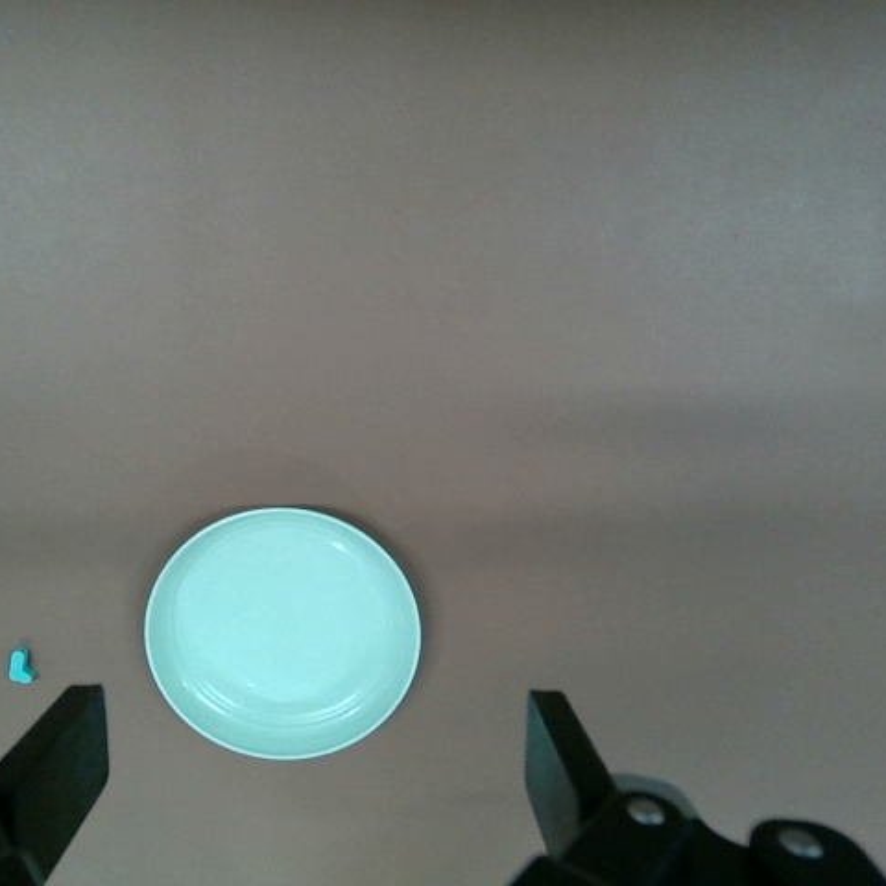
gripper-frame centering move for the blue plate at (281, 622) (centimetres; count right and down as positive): -5.2, 11.4
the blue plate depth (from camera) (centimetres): 53.1
